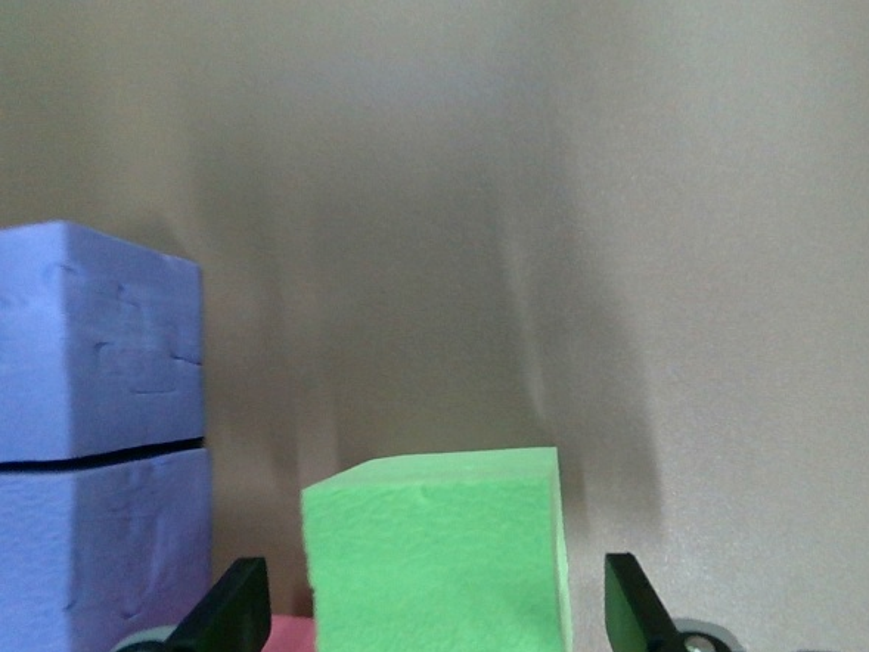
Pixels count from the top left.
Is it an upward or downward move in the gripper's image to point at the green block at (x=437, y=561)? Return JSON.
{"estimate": "up"}

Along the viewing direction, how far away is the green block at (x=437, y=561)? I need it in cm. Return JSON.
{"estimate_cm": 12.9}

